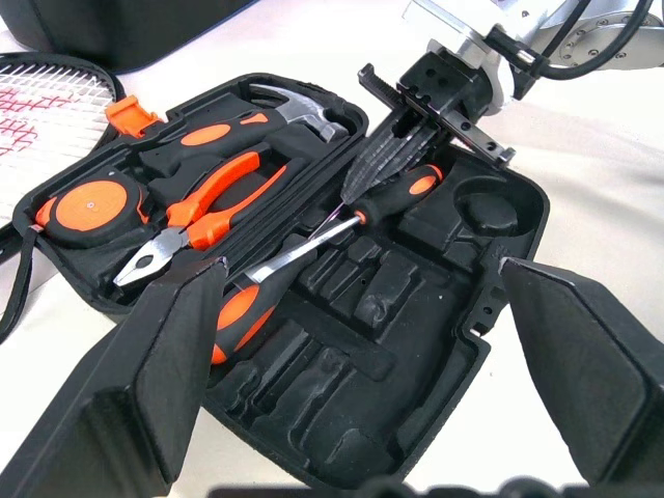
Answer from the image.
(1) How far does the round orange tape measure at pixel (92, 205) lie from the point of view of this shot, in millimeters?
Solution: 249
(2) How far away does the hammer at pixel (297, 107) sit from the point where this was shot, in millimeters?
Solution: 336
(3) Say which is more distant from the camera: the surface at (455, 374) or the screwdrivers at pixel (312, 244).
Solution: screwdrivers at pixel (312, 244)
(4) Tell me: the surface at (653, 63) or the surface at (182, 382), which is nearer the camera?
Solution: surface at (182, 382)
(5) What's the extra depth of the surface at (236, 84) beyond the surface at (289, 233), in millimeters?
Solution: 94
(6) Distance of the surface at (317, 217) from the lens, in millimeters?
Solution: 259
